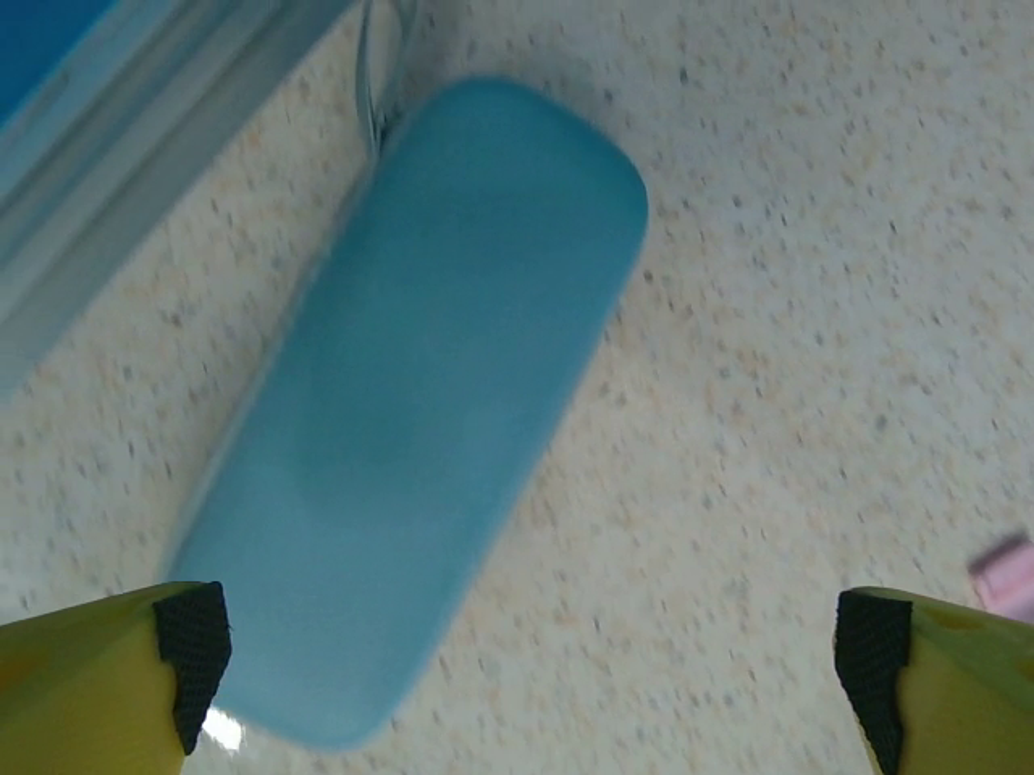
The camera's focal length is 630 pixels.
depth reading for the case = 15.0 centimetres.
the case width estimate = 6.9 centimetres.
length (the case) = 17.0 centimetres.
